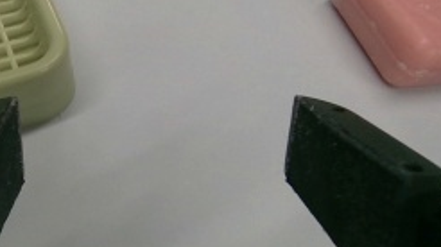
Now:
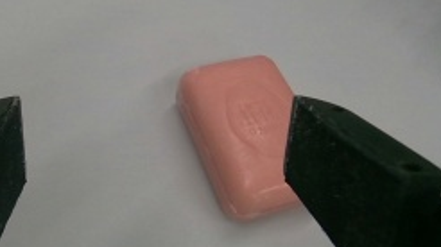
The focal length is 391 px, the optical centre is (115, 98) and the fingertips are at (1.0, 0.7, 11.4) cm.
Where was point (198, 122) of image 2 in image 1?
[362, 2]
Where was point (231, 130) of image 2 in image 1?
[401, 5]
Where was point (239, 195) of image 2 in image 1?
[411, 53]
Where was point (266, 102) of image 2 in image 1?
out of view
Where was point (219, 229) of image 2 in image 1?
[381, 95]
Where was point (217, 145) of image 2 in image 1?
[388, 16]
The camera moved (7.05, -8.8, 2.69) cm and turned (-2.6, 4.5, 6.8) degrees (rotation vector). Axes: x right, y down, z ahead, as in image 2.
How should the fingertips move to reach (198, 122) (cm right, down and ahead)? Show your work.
In image 1: (362, 2)
Lens distortion: small
Corrected for the turn = (362, 2) rotated by (2.6, -4.5, -6.8) degrees = (311, -38)
Shift in y = -38 - 122 = -160 px
Pixels from centre = -38 - 98 = -136 px
Depth = (focal length * move down - pixels from centre * move ahead) / shift = (391 * (-8.8) - (-136) * 2.69) / (-160) = (-3440.8 - (-365.84)) / (-160) = -3074.96 / (-160) = 19.2 cm
Right of the camera = (x - centre x) * depth / focal length = (198 - 115) * 19.2 / 391 = 4.1 cm
Down from the camera = (y - centre y) * depth / focal length = (122 - 98) * 19.2 / 391 = 1.2 cm
From the fingertips = (right, down, depth) - fingertips = (4.1, 1.2, 19.2) - (1.0, 0.7, 11.4) = (3.1, 0.5, 7.8) cm
Between the fingers? no
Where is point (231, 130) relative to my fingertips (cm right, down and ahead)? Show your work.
In image 1: (401, 5)
Lens distortion: small
Corrected for the turn = (401, 5) rotated by (2.6, -4.5, -6.8) degrees = (347, -39)
Shift in y = -39 - 130 = -169 px
Pixels from centre = -39 - 98 = -137 px
Depth = (focal length * move down - pixels from centre * move ahead) / shift = (391 * (-8.8) - (-137) * 2.69) / (-169) = (-3440.8 - (-368.53)) / (-169) = -3072.27 / (-169) = 18.2 cm
Right of the camera = (x - centre x) * depth / focal length = (231 - 115) * 18.2 / 391 = 5.4 cm
Down from the camera = (y - centre y) * depth / focal length = (130 - 98) * 18.2 / 391 = 1.5 cm
From the fingertips = (right, down, depth) - fingertips = (5.4, 1.5, 18.2) - (1.0, 0.7, 11.4) = (4.4, 0.8, 6.8) cm
Between the fingers? no
